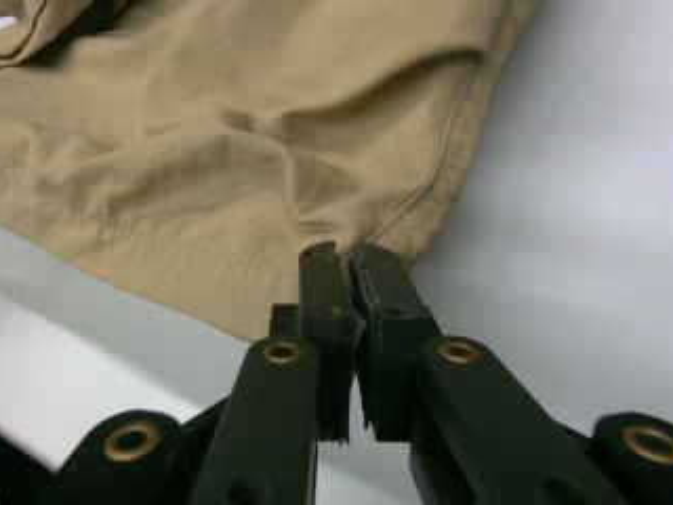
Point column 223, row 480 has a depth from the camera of 1.9 in.
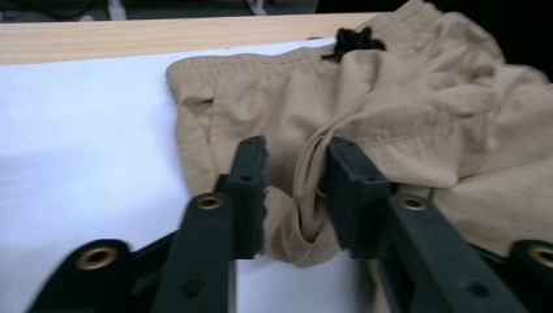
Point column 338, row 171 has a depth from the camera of 3.6 in.
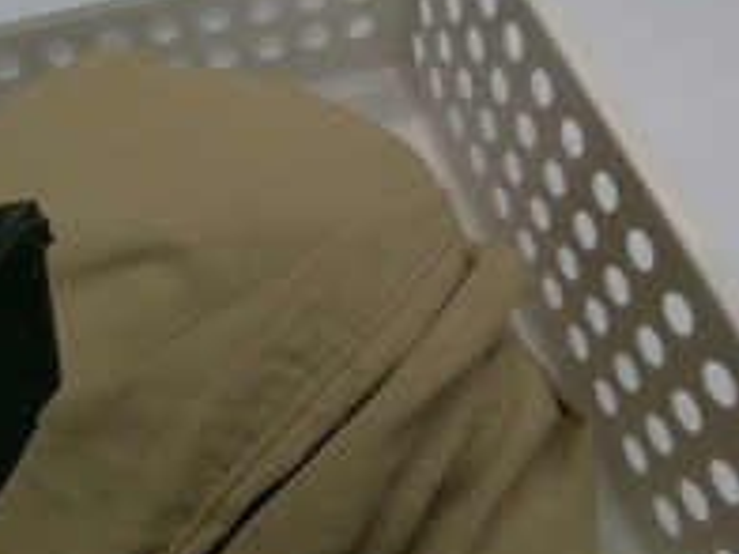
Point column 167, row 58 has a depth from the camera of 9.5 in.
